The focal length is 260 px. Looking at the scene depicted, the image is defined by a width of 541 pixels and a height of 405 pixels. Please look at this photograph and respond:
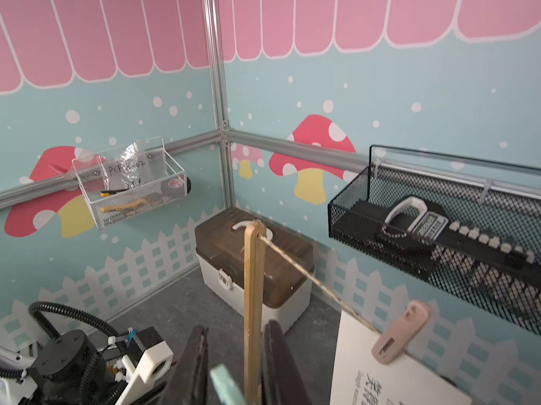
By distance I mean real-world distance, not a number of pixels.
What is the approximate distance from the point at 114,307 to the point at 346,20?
99.5 centimetres

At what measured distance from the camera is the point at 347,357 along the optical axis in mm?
258

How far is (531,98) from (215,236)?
0.650 m

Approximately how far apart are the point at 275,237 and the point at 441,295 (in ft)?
1.230

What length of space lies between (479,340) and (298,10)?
76.5 centimetres

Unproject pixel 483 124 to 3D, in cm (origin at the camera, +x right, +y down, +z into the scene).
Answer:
(34.0, -11.9, 48.5)

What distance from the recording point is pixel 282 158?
79.6 cm

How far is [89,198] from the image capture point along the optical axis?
1.877 feet

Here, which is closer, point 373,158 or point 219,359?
point 373,158

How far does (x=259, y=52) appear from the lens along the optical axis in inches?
28.50

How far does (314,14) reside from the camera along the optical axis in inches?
23.56

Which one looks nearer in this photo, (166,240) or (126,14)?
(126,14)

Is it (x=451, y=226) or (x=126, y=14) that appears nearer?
(x=451, y=226)

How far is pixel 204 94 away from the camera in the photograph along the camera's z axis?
2.744 feet

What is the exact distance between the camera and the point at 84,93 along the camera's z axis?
1.915 ft

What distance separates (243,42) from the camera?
74.5cm

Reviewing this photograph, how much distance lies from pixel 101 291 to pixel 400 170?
877 mm

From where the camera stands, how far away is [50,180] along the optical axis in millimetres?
560

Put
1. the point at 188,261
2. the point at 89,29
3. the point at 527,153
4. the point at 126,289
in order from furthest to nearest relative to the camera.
the point at 188,261, the point at 126,289, the point at 89,29, the point at 527,153

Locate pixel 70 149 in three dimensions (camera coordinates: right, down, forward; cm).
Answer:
(-51.5, -12.6, 59.1)

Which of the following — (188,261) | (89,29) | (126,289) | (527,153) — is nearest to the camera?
(527,153)

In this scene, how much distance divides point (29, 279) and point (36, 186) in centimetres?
24.9

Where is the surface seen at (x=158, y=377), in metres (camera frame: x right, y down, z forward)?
(-0.127, 0.184, 0.275)
